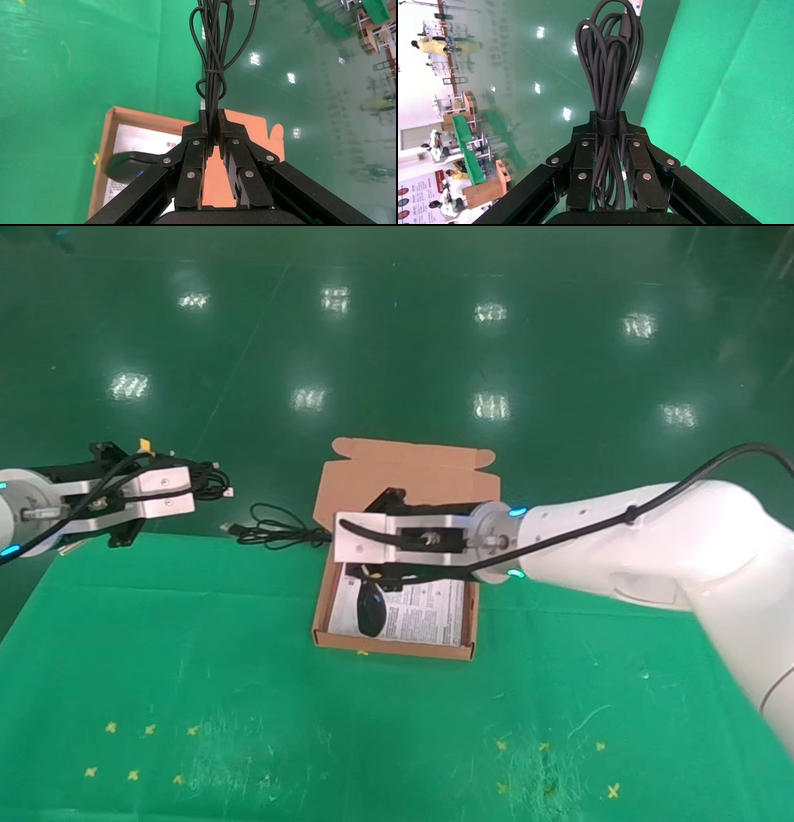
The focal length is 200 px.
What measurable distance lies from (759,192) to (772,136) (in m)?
0.09

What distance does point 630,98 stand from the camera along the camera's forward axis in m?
0.46

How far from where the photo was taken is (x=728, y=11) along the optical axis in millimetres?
293

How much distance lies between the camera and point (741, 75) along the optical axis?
0.976 feet

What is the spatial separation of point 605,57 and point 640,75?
31.1 centimetres

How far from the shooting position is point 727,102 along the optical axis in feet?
1.05

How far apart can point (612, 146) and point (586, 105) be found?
45.4cm

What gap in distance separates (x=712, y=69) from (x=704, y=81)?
0.074 ft

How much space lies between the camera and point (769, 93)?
27.7 cm

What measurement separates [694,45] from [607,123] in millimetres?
272

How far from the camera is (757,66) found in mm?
282

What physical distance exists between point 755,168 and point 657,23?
294 millimetres

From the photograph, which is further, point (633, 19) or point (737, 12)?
point (737, 12)

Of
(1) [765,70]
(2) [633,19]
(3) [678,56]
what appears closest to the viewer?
(2) [633,19]

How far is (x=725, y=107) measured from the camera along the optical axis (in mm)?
323

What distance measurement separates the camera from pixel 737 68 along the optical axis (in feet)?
0.98

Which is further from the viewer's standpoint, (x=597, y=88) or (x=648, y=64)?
(x=648, y=64)

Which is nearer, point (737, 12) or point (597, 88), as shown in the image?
point (597, 88)

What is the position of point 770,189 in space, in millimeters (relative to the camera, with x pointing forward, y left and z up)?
(300, -260, -112)

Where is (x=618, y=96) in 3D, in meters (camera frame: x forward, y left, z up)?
(0.150, -0.016, 0.013)

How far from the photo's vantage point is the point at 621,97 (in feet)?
0.50

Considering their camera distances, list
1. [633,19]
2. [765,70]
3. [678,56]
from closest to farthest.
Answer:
[633,19]
[765,70]
[678,56]

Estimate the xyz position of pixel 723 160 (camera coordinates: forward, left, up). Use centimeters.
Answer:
(34.1, -21.5, -7.7)
